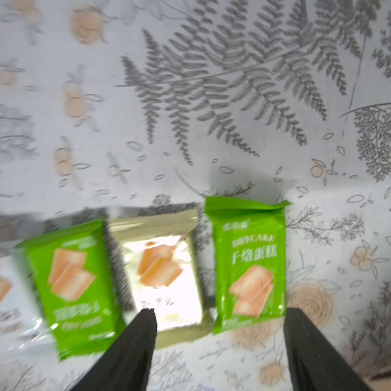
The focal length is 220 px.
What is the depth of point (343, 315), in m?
0.158
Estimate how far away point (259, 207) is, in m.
0.132
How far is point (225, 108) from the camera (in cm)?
13.5
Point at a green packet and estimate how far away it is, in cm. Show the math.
Position in the image: (250, 264)
Endpoints: (242, 325), (247, 200)
Span in pixels = √((247 − 242)² + (325 − 200)²) = 125 px
Real span ≈ 7.4 cm
Distance = focal length × real span ÷ span in pixels = 220 × 7.4 ÷ 125 = 13.0 cm
